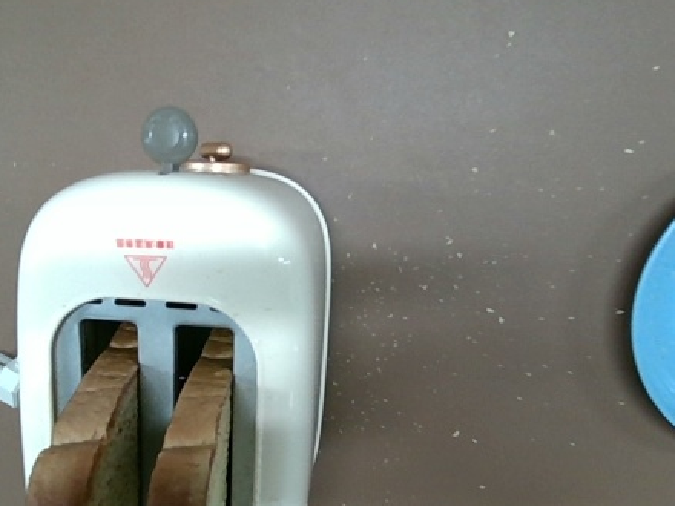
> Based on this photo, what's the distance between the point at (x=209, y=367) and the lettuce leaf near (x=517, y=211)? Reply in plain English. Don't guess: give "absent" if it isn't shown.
absent
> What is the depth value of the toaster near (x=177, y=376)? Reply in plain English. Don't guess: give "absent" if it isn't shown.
The depth of the toaster near (x=177, y=376) is 0.251m.
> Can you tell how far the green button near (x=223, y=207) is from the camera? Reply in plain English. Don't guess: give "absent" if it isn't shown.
absent
